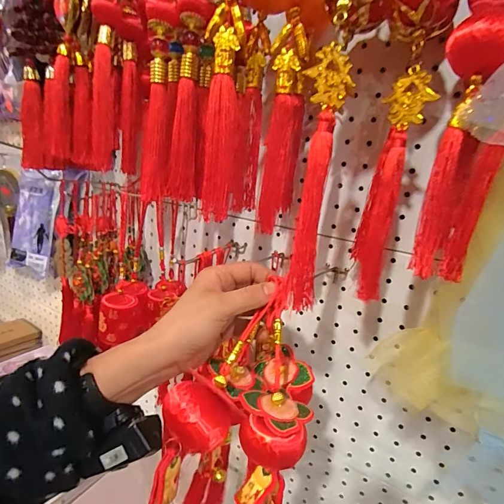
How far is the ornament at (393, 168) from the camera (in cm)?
29.0
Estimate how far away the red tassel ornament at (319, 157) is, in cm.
26.2
